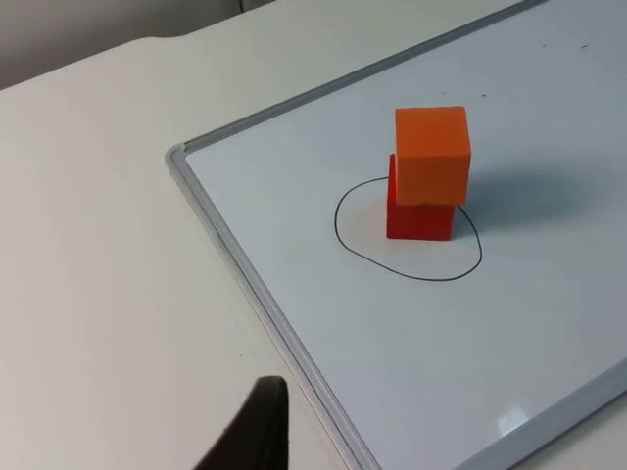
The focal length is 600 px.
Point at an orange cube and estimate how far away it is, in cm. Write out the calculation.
Pixel: (432, 134)
Endpoints: (433, 108), (433, 204)
Size in pixels = 204 − 108 = 96 px
True size ≈ 6.9 cm
Distance = focal length × true size ÷ size in pixels = 600 × 6.9 ÷ 96 = 43.1 cm
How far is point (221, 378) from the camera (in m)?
0.432
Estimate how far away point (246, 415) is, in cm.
9.5
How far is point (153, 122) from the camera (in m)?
0.628
